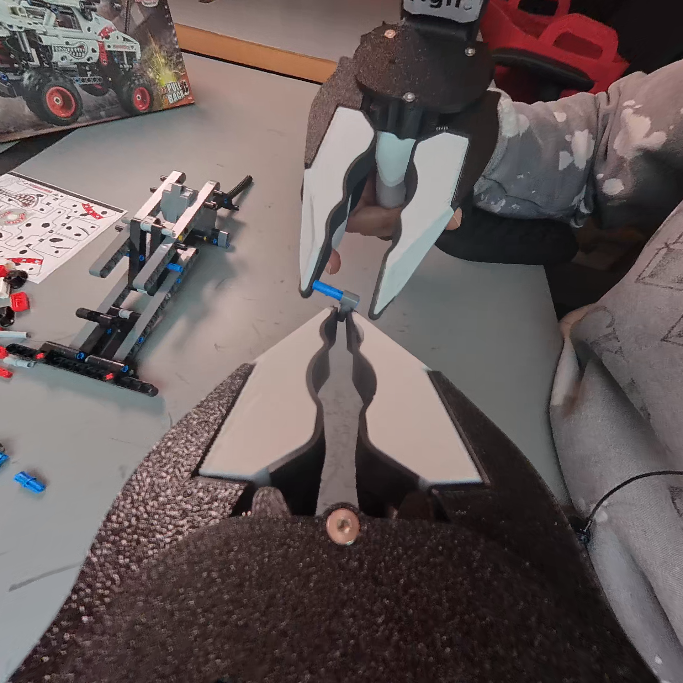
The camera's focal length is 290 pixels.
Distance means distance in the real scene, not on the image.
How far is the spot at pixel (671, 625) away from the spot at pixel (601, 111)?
~38.5 centimeters.
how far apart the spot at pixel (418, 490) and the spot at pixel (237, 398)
~5.4 centimeters.
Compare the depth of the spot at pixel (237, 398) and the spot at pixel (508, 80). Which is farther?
The spot at pixel (508, 80).
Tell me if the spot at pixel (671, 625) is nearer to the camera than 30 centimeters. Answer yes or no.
Yes.
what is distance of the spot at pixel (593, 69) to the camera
~66.2 centimeters.
